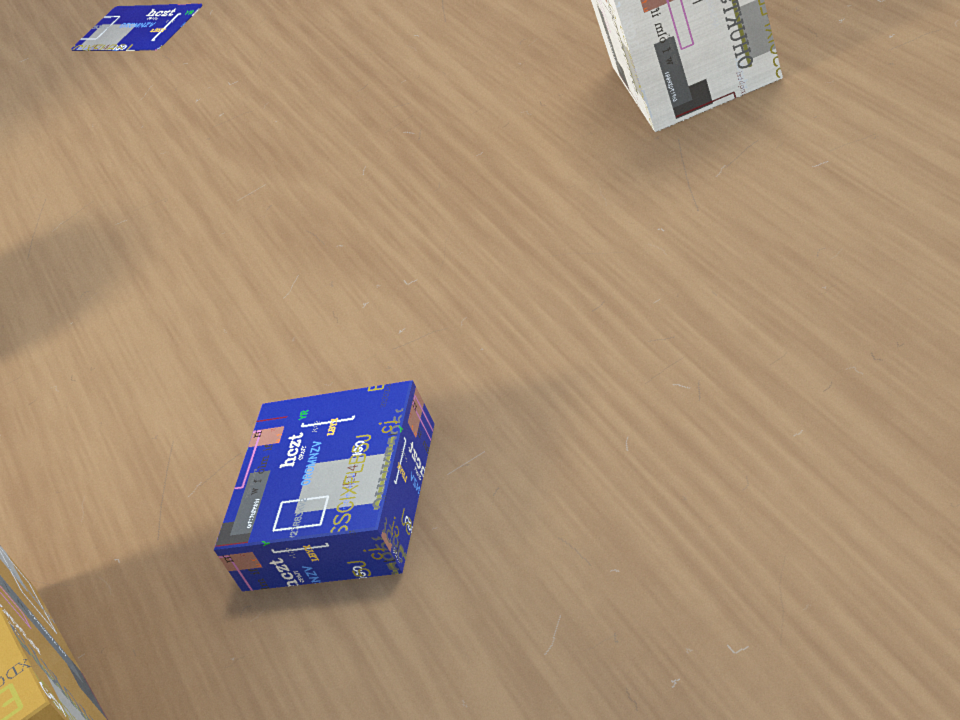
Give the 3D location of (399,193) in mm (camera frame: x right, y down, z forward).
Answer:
(-41, -85, 774)

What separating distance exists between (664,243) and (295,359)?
17.7 centimetres

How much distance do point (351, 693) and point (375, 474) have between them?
0.279 feet

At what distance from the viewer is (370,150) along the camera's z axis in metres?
0.814

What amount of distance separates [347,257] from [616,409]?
0.652 ft

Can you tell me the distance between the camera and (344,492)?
0.580 metres

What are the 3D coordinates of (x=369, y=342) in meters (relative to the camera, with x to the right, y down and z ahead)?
(-0.050, -0.008, 0.691)

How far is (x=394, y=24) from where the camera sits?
2.993ft

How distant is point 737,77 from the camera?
0.728m

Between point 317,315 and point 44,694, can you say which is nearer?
point 44,694

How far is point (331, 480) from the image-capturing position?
58.8 centimetres

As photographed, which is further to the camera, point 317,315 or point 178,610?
point 317,315

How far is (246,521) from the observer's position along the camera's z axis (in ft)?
1.926

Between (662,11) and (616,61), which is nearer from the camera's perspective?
(662,11)

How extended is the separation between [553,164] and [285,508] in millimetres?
249

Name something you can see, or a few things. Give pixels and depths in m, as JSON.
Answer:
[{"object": "card", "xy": [137, 27], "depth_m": 1.034}]

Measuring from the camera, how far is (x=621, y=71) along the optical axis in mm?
766

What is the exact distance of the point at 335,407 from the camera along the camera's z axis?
2.034 ft
